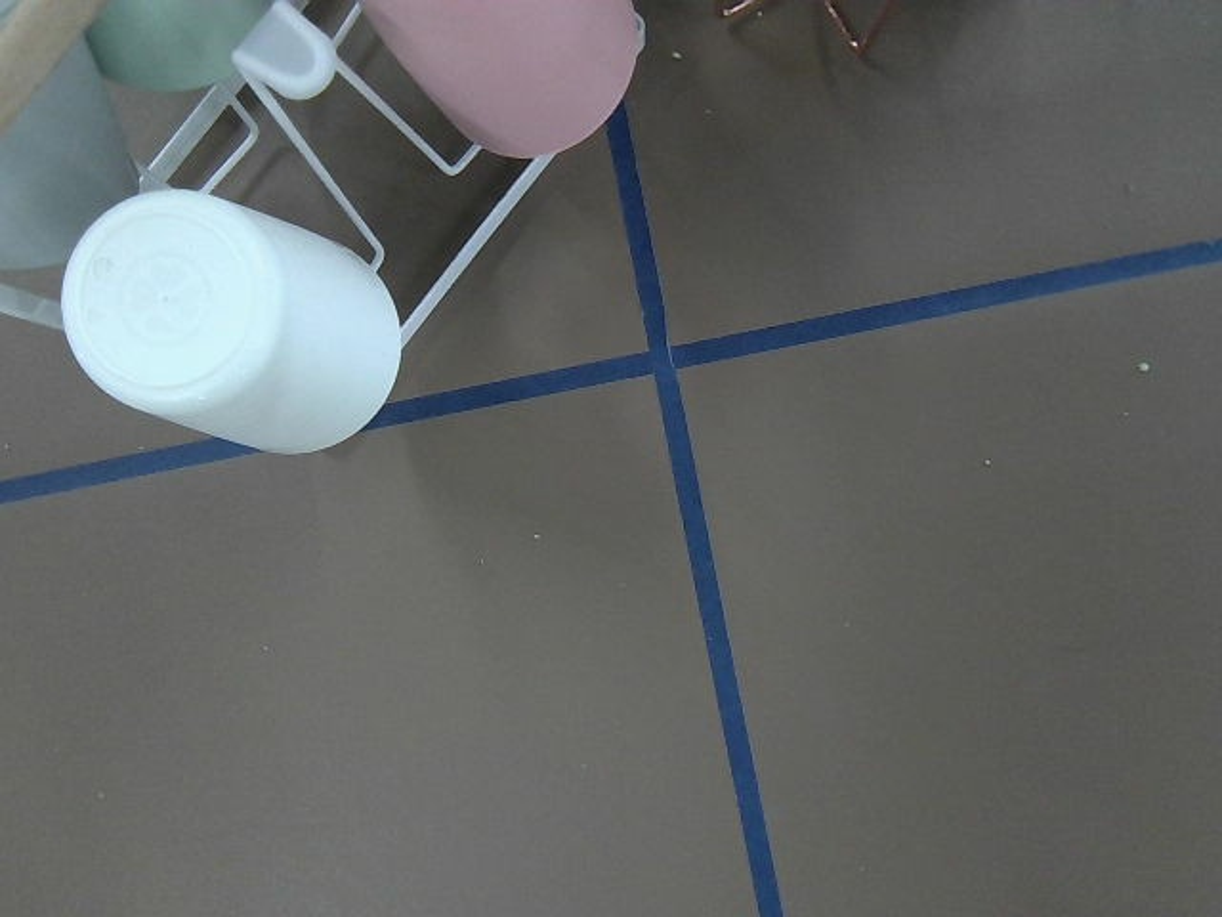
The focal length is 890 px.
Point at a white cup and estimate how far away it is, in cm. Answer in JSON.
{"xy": [218, 316], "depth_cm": 22.1}
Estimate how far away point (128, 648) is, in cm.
38.6
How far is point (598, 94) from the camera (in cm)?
30.4
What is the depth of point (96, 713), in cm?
38.7
